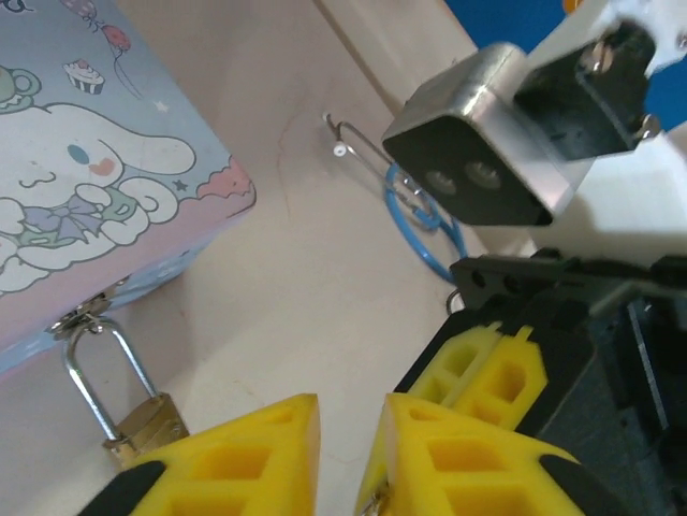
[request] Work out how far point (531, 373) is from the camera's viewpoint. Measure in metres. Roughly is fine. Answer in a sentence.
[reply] Point (531, 373) has a depth from the camera of 0.10 metres.
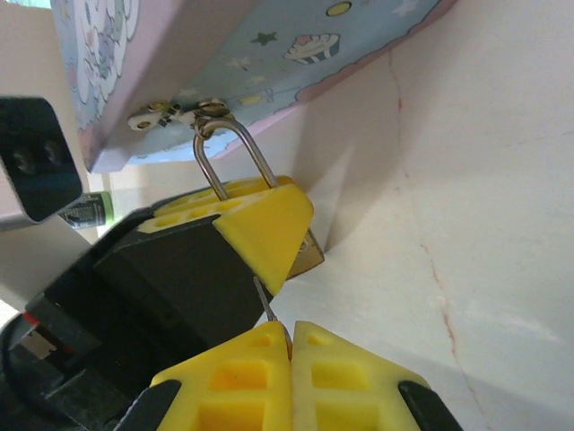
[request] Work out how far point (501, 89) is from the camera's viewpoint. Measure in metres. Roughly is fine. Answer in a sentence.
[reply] Point (501, 89) has a depth from the camera of 0.09 metres.
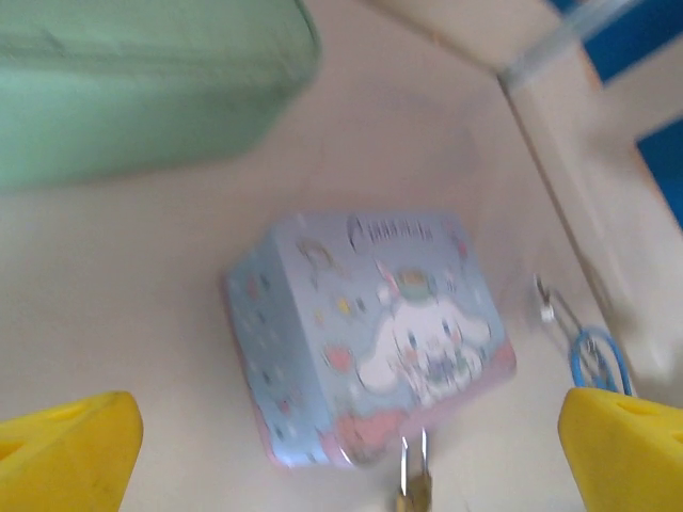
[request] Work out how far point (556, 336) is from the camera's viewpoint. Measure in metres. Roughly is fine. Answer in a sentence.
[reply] Point (556, 336) has a depth from the camera of 0.51 metres.
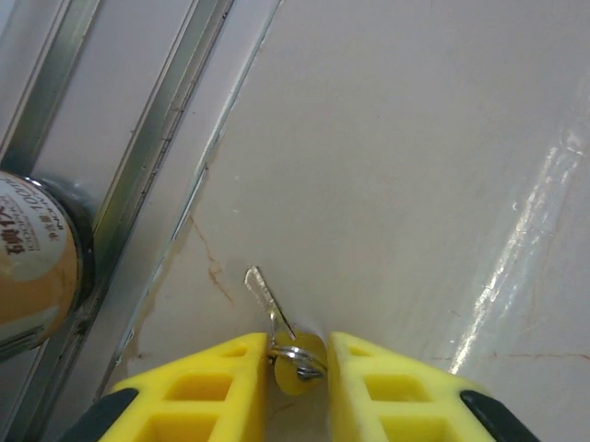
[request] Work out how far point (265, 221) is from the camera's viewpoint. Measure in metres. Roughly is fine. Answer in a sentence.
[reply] Point (265, 221) has a depth from the camera of 0.09 metres.
